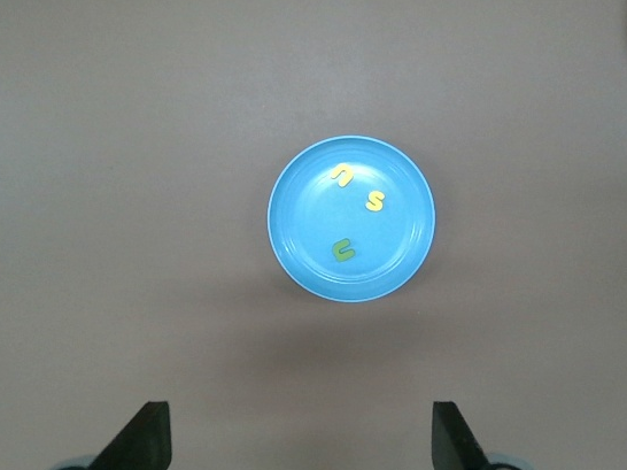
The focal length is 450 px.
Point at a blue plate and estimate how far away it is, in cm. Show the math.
Pixel: (351, 206)
Edge pixels: (268, 218), (434, 218)
Apparent span = 434 - 268 = 166 px
Actual span: about 19.6 cm
Distance from the camera = focal length * actual span / apparent span = 450 * 19.6 / 166 = 53.1 cm
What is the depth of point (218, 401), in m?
0.585
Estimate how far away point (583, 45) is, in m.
0.519
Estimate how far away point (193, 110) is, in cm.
52.9
